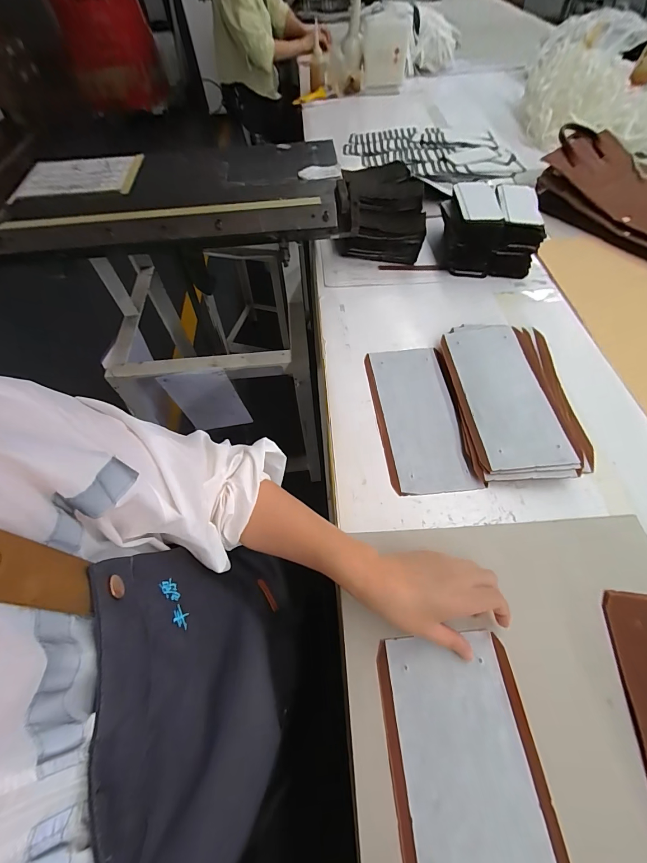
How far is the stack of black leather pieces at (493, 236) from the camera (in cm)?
66.2
